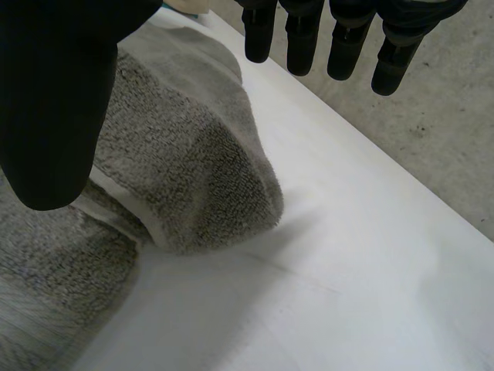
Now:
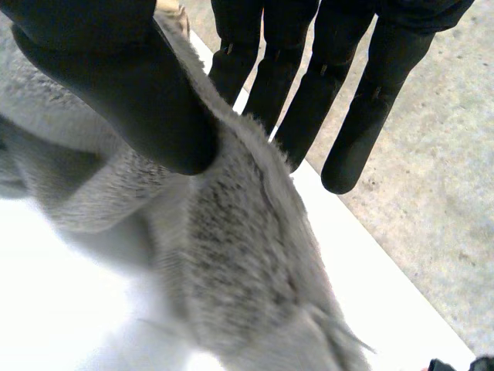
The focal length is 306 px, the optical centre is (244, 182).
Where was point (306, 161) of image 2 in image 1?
[343, 118]
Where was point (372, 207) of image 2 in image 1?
[424, 155]
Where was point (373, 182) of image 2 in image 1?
[422, 128]
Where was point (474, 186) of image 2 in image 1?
out of view
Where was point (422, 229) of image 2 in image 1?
[486, 170]
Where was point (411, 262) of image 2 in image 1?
[475, 208]
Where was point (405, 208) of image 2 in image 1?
[463, 150]
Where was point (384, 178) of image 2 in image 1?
[435, 121]
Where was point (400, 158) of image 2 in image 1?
[451, 96]
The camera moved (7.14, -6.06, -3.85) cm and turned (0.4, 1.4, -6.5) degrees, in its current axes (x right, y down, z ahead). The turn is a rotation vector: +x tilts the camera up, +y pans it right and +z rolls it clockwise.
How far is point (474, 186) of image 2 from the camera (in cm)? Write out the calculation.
Same point in image 1: out of view, so can't triangulate
Estimated depth ~ 52.3 cm
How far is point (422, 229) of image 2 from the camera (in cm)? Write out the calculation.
Same point in image 1: (486, 170)
Lens distortion: small
Without the rotation = (486, 170) rotated by (-0.4, -1.4, 6.5) degrees = (474, 199)
Disparity in x = 474 - 422 = 52 px
Pixels from centre = 474 - 244 = 230 px
Depth = (focal length * move right - pixels from centre * move ahead) / disparity = (306 * 7.14 - 230 * (-3.85)) / 52 = (2184.84 - (-885.5)) / 52 = 3070.34 / 52 = 59.0 cm
